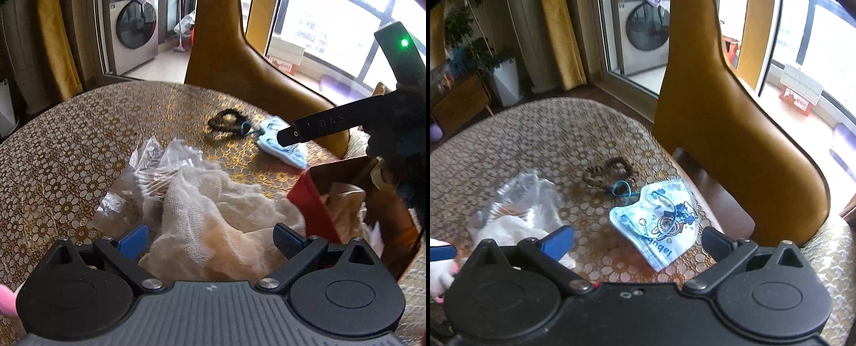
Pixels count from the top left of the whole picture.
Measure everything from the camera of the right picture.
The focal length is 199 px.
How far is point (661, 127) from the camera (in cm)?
64.7
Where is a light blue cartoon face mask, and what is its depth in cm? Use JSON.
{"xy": [656, 221], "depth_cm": 22.3}
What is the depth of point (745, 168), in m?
0.425
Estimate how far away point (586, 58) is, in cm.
119.5
